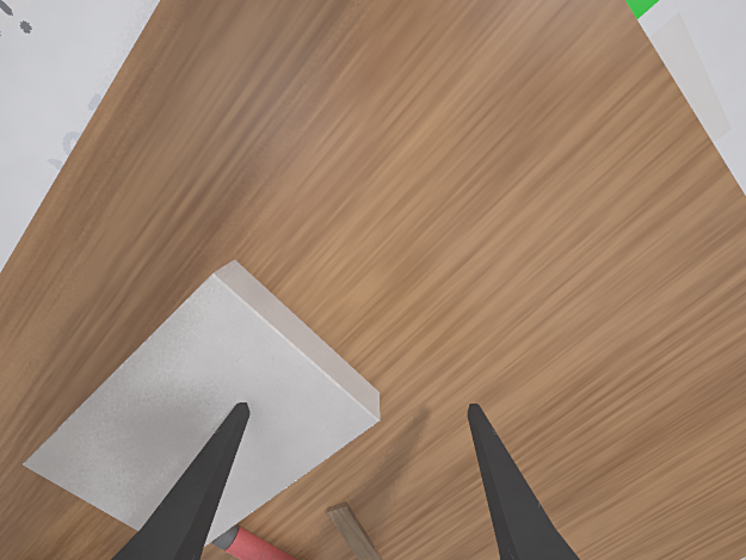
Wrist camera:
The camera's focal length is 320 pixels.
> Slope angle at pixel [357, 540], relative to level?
~1°
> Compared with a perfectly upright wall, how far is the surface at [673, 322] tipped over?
~90°
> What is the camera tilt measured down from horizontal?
~71°
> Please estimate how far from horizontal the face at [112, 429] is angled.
~0°
